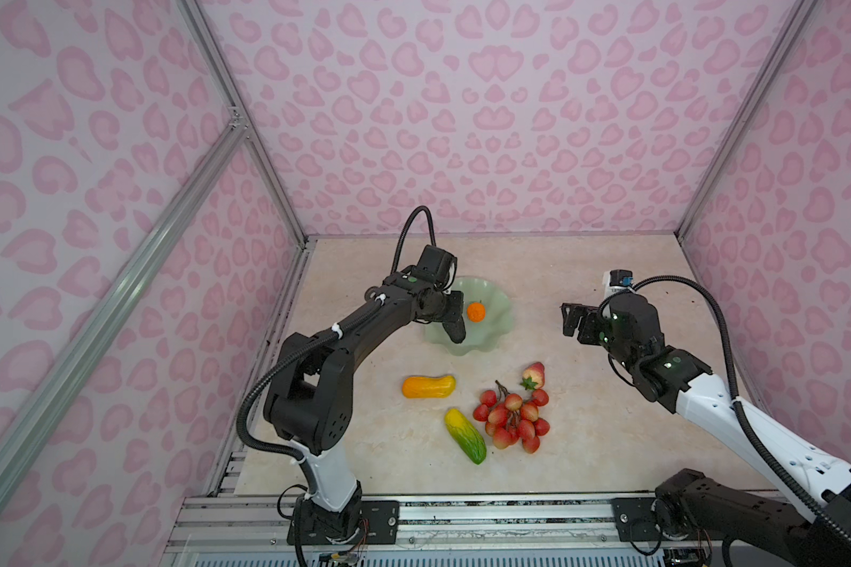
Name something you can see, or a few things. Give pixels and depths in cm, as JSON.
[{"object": "yellow orange fake mango", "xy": [441, 386], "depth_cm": 88.8}, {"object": "red fake strawberry", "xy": [533, 375], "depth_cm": 88.8}]
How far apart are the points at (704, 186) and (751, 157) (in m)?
0.148
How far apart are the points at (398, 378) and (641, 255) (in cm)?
79.5
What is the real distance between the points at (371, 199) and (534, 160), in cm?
47.6
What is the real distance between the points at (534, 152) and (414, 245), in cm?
44.3
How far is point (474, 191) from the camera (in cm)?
114.9
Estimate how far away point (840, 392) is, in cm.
76.1
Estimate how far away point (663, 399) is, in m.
0.579
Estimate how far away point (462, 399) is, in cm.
90.9
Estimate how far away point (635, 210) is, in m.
1.215
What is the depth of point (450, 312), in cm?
83.1
